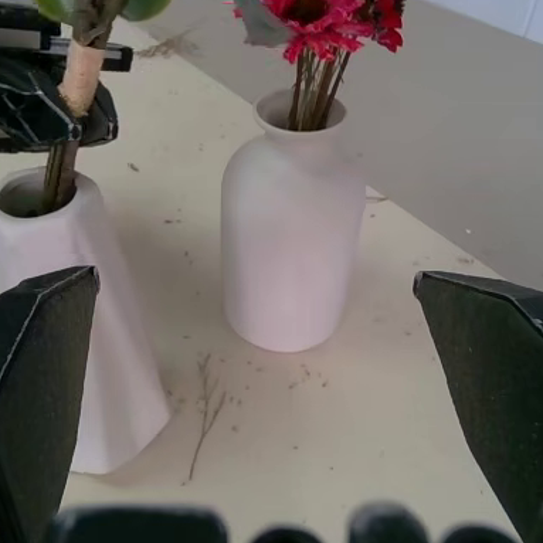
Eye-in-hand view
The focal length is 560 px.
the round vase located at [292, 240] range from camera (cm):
28
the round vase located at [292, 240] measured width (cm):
7
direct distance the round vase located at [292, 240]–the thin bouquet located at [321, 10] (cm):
11
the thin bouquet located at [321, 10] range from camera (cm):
24
